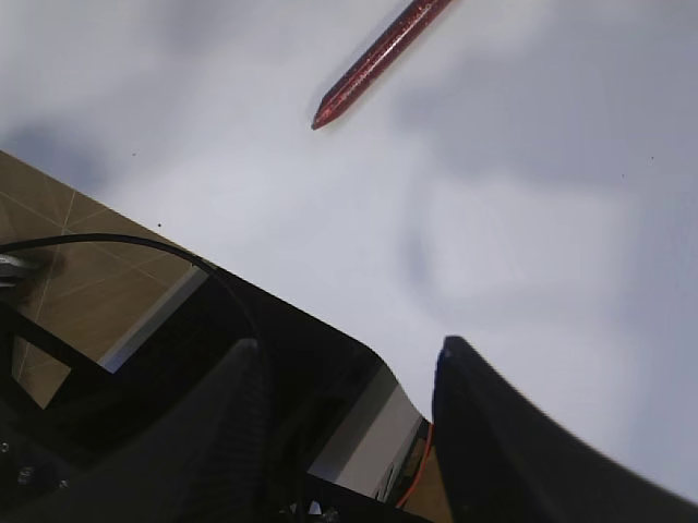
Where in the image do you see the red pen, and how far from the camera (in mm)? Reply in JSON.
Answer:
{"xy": [382, 55], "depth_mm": 287}

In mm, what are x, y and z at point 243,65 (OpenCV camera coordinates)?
(-64, -104, 321)

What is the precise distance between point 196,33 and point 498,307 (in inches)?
9.49

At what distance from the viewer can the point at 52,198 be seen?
1276 millimetres

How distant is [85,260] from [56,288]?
0.390 feet

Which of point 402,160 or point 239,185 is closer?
point 402,160

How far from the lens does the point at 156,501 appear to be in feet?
0.21

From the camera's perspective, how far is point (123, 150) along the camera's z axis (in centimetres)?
35.2

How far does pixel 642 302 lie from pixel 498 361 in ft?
0.26

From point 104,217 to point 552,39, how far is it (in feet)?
3.86

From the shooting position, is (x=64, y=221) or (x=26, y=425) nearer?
(x=26, y=425)

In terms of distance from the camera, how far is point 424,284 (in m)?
0.31

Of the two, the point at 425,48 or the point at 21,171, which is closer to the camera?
the point at 425,48

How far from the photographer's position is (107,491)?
6.6 cm

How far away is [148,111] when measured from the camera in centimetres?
34.3

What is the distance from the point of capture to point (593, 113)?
0.27 metres

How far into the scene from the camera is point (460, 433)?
98 millimetres

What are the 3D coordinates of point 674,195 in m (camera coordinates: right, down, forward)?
(0.159, -0.022, 0.266)
